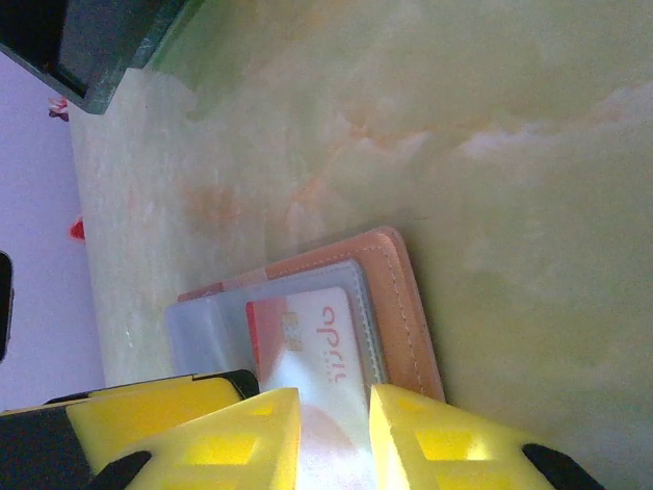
Input: Camera-to-card at (316, 352) range in metres? Reply in plain English.
Output: Along the camera's viewing axis, the card at (316, 352) is 0.108 m out.
Input: Checking: how far is the tan cover at (403, 299) from my camera right now in metres? Reply in plain English.
Output: Seen from the camera, the tan cover at (403, 299) lies at a depth of 0.089 m.
Input: Find the distance between the point at (475, 29) and the camera. Use metres. Reply in plain English.
Output: In this image, the depth of the point at (475, 29) is roughly 0.074 m.
Input: Which is the closer of the two, the point at (107, 33) or the point at (608, 473)? Reply in plain English.
Output: Of the point at (107, 33) and the point at (608, 473), the one in front from the camera's view is the point at (608, 473).
Input: From this vantage point, how far off is the point at (269, 34) in metres? Reply in plain English.
Output: The point at (269, 34) has a depth from the camera of 0.128 m.
